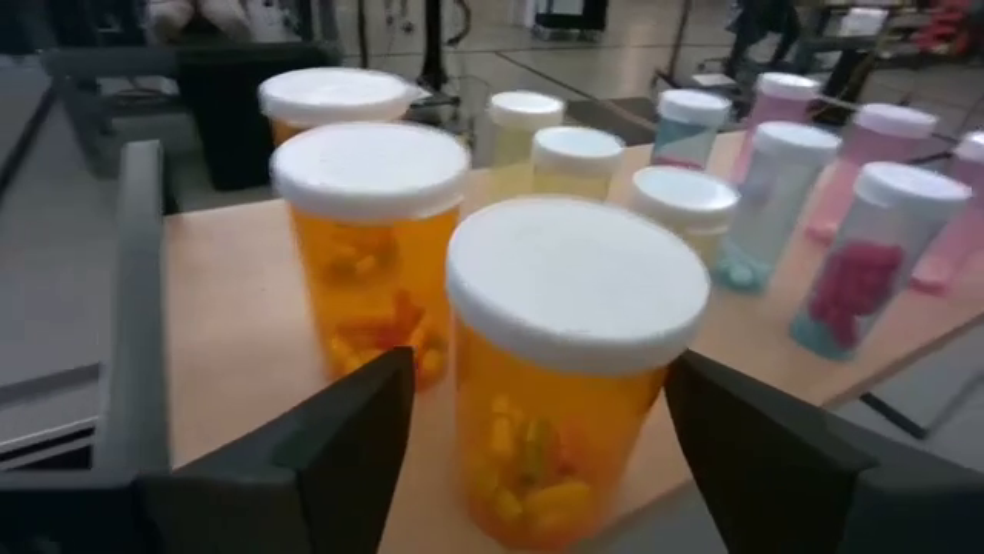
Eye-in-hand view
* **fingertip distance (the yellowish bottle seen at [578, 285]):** 3 cm
